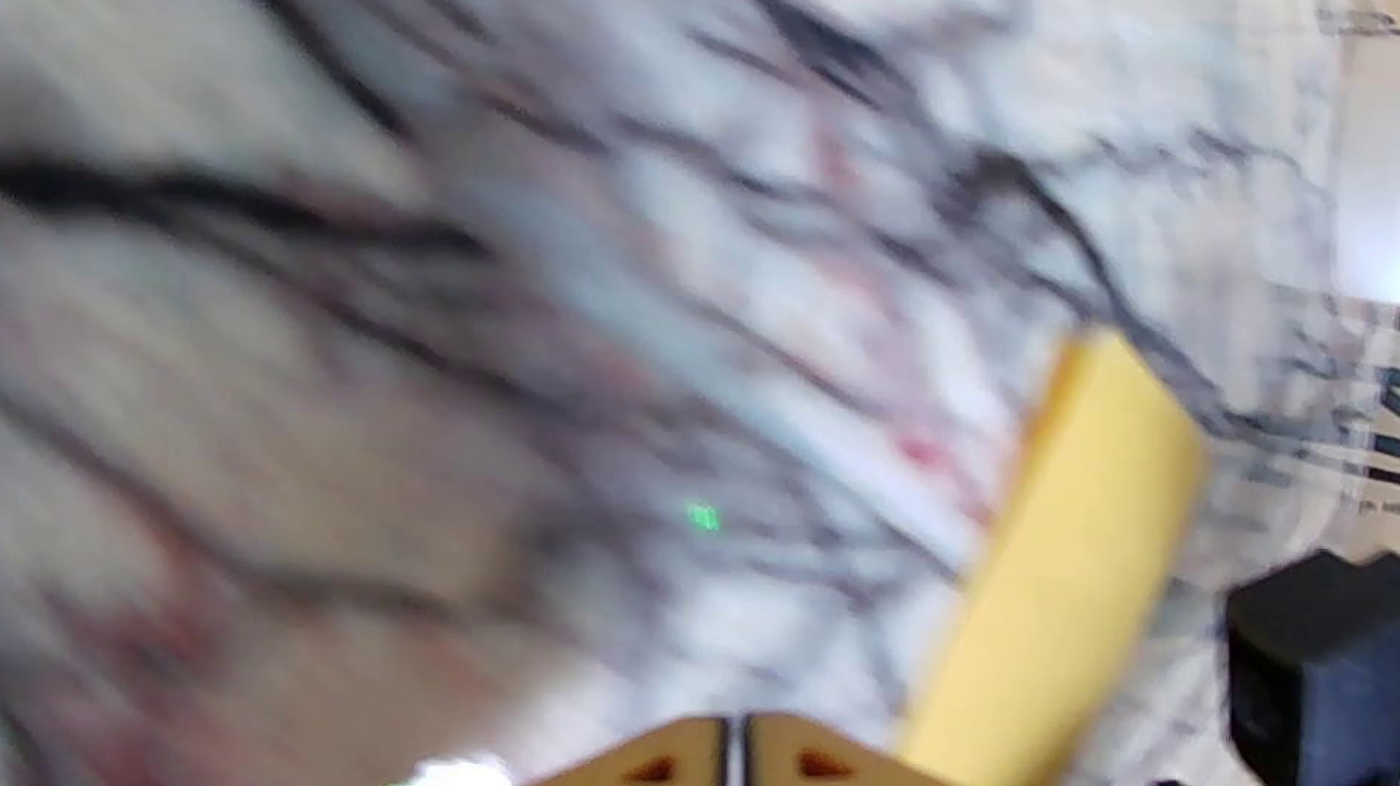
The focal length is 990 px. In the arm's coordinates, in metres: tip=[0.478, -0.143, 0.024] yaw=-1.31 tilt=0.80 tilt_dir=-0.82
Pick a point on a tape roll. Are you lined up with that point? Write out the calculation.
Tape roll: at (1381, 193)
Spot straight below the gripper: (609, 672)
Error right in the image ≈ 0.356 m
Error up in the image ≈ 0.046 m
Image right, in the arm's axes = (cos(yaw), sin(yaw)) = (cos(-1.31), sin(-1.31)) = (0.258, -0.966)
Image up, in the arm's axes = (-sin(yaw), cos(yaw)) = (0.966, 0.258)
Move = error right × image right + error up × image up = 0.356 × (0.258, -0.966) + 0.046 × (0.966, 0.258) = (0.136, -0.332) m
Target = tip + move = (0.478, -0.143) + (0.136, -0.332) = (0.614, -0.475) m
Distance to move = √(0.136² + (-0.332)²) = 0.359 m
Lined up (within 0.02 m)? 0.359 ≥ 0.02, so no
